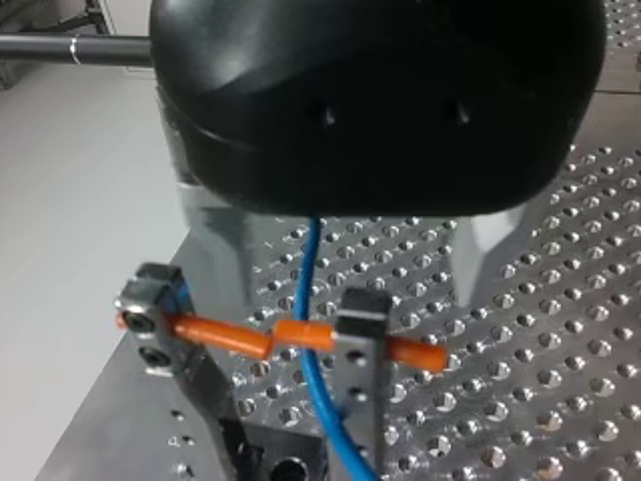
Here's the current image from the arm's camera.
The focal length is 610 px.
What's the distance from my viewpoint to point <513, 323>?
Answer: Point <513, 323> has a depth from the camera of 10.8 inches.
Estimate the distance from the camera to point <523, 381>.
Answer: The image puts point <523, 381> at a depth of 9.9 inches.
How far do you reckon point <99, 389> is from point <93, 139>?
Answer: Going straight from point <99, 389> to point <93, 139> covers 64.5 inches.
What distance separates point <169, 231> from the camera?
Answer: The estimated depth of point <169, 231> from the camera is 57.6 inches.
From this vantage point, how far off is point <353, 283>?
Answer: The image puts point <353, 283> at a depth of 11.8 inches.
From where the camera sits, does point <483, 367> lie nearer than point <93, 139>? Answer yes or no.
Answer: yes
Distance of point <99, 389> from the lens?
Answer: The camera is separated from point <99, 389> by 10.6 inches.
